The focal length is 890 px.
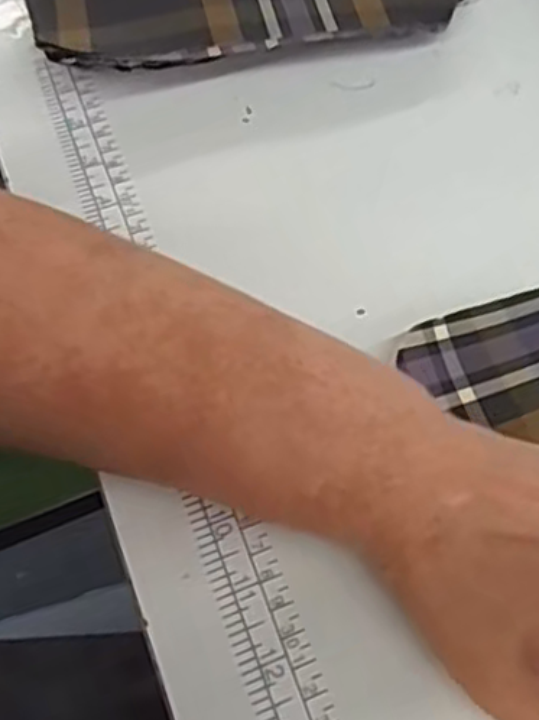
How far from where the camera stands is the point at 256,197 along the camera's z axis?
1.296 feet

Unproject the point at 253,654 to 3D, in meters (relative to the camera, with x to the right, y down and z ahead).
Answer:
(-0.004, 0.092, 0.288)

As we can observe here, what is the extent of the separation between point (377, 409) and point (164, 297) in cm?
7.4

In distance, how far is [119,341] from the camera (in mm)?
267

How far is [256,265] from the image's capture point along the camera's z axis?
386 mm

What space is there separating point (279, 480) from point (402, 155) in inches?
7.45

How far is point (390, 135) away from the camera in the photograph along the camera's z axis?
15.76 inches

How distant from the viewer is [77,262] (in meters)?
0.276

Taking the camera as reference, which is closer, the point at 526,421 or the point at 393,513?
the point at 393,513

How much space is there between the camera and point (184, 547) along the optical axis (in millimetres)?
308

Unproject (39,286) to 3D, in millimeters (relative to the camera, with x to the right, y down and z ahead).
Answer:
(-65, -22, 269)

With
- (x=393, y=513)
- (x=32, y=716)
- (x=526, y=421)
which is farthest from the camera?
(x=32, y=716)

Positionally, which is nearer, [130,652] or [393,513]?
[393,513]

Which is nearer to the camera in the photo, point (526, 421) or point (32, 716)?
point (526, 421)

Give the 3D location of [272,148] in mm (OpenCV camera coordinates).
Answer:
(2, -96, 403)

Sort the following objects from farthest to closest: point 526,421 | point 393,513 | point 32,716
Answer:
1. point 32,716
2. point 526,421
3. point 393,513

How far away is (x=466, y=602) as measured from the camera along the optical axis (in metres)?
0.253

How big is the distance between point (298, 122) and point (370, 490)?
20.7 cm

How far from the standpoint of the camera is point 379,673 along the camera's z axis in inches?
11.15

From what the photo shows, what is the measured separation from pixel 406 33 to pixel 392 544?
0.864ft

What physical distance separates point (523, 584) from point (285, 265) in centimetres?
18.6

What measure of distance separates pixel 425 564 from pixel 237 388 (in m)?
0.075

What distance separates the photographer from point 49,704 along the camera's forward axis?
43.3 centimetres
